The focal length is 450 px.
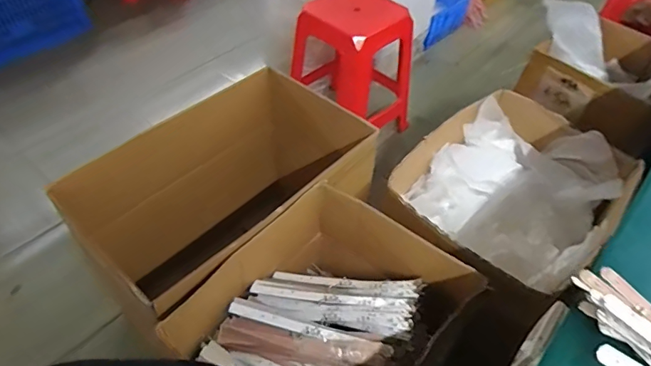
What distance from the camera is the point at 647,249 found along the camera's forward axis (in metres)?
0.536

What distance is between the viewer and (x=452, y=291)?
0.790 m

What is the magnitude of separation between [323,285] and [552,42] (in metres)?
1.141

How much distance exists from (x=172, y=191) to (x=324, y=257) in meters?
0.428

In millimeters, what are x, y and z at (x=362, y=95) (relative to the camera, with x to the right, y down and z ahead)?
(135, -314, 1628)

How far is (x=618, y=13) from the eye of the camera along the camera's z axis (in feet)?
6.888

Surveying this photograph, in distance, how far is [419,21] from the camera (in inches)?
81.76

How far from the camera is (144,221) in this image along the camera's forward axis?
1.160 meters

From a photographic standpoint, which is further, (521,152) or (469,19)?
(469,19)

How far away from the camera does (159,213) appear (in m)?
1.188

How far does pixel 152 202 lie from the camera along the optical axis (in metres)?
1.142

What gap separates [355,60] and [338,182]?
2.203 feet

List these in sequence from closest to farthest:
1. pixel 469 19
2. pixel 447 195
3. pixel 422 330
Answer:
1. pixel 422 330
2. pixel 447 195
3. pixel 469 19

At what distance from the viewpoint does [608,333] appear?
454 mm

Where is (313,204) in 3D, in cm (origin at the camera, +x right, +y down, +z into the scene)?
(-2.4, 4.1, 88.0)

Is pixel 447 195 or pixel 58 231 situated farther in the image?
pixel 58 231

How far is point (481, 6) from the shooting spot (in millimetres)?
2598

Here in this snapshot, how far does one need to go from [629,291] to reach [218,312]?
2.080 ft

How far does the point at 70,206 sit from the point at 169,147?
9.80 inches

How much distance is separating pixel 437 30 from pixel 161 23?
1508 millimetres

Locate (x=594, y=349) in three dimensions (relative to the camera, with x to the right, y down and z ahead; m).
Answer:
(0.263, 0.163, 0.442)

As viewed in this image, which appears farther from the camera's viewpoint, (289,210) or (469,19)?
(469,19)

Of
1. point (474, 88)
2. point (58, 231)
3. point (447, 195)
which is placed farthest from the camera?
point (474, 88)
